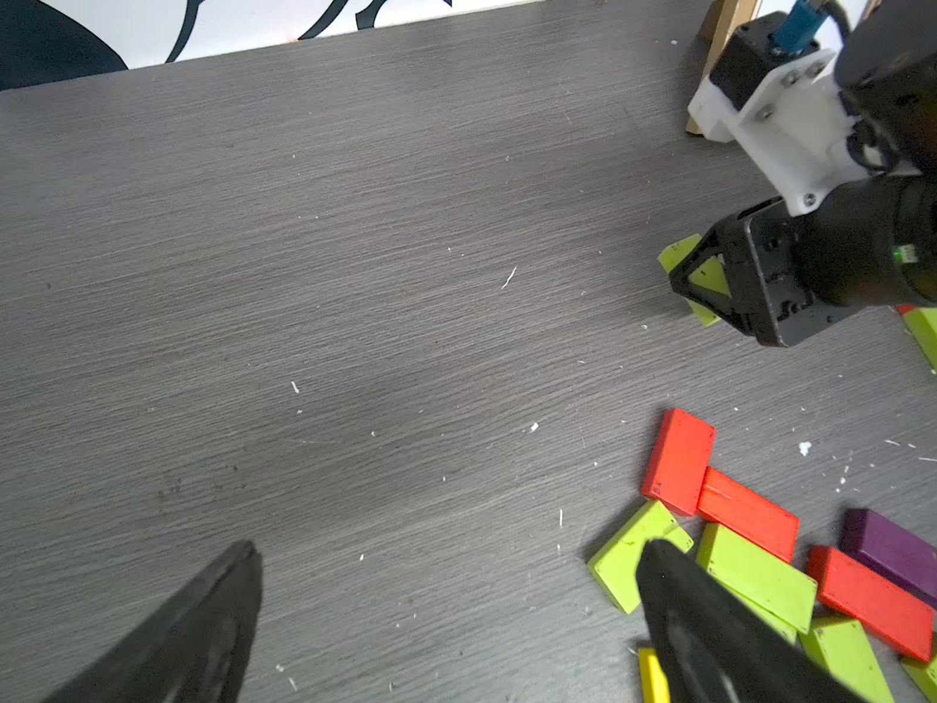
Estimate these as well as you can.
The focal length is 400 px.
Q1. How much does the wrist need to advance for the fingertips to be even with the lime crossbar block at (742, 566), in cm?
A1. 9.3 cm

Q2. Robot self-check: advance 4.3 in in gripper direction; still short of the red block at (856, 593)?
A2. no

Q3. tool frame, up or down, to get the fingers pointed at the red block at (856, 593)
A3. down

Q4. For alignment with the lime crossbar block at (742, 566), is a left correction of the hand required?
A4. no

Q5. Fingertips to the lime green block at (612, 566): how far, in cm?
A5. 18.9 cm

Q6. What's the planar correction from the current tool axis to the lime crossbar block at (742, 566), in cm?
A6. 18.0 cm to the right, 13.3 cm down

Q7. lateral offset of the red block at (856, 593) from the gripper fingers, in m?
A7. 0.245 m to the right

